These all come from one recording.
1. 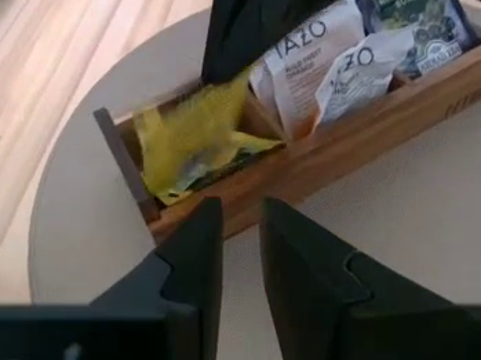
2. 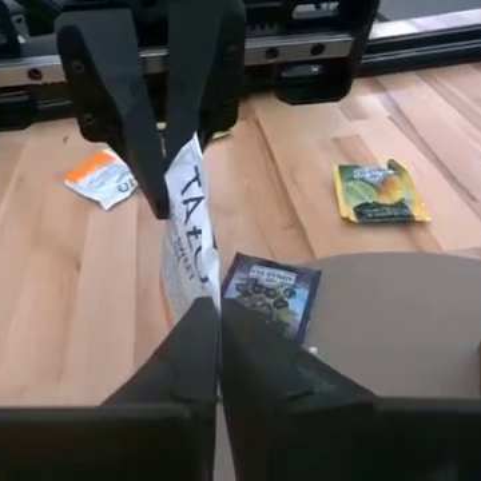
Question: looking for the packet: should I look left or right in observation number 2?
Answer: right

